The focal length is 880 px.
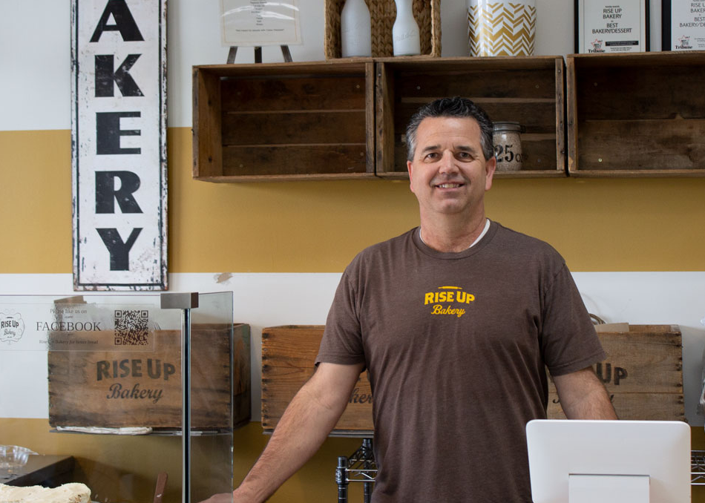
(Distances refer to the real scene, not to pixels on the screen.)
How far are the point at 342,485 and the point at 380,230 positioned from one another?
34.1 inches

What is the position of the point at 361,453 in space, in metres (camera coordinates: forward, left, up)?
(2.85, -0.03, -0.66)

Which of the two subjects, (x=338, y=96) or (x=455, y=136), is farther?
(x=338, y=96)

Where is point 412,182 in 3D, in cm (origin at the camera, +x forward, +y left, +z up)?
(213, -15, 17)

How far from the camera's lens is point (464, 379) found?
1922mm

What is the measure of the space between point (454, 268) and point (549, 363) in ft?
1.00

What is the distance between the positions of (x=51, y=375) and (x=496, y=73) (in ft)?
6.67

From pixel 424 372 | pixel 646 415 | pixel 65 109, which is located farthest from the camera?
pixel 65 109

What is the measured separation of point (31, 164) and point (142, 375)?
2.19 metres

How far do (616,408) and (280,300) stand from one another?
3.85 ft

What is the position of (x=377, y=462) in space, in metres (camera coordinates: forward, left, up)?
(2.03, -0.06, -0.49)

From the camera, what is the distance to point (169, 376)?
1.23 meters

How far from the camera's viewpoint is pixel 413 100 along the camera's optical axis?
2.96 meters

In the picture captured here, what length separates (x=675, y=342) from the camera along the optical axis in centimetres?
261

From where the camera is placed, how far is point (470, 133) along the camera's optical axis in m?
2.05

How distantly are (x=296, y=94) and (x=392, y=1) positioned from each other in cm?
46

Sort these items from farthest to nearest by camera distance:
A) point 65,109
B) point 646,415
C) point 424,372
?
point 65,109 → point 646,415 → point 424,372

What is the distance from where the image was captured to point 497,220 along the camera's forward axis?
2964 mm

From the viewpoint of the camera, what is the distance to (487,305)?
76.7 inches

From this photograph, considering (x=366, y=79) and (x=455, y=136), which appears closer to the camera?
(x=455, y=136)

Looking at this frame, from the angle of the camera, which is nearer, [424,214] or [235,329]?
[424,214]

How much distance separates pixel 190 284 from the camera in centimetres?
311

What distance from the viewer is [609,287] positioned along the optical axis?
9.52 ft
